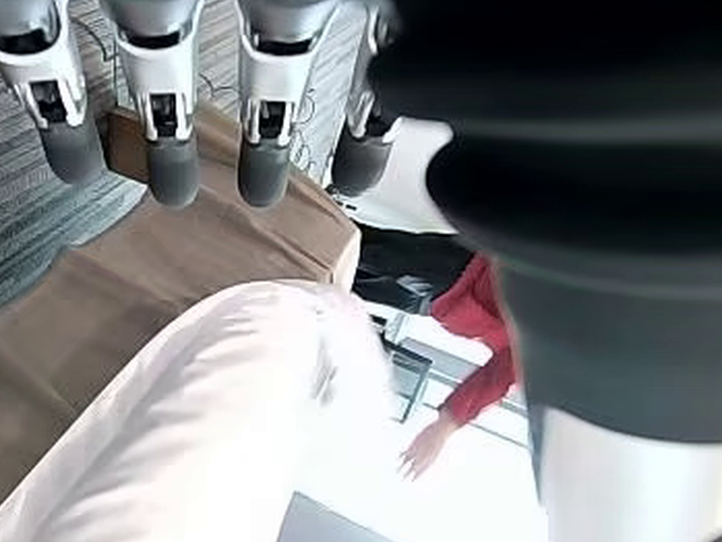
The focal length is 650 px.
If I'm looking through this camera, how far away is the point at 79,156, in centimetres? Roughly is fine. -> 15 cm
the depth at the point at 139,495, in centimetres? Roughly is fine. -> 52 cm
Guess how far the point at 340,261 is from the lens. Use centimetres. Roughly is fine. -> 101 cm
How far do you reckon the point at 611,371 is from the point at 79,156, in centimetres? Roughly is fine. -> 13 cm
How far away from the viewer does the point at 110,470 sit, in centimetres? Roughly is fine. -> 53 cm
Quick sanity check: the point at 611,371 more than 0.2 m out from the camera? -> nope
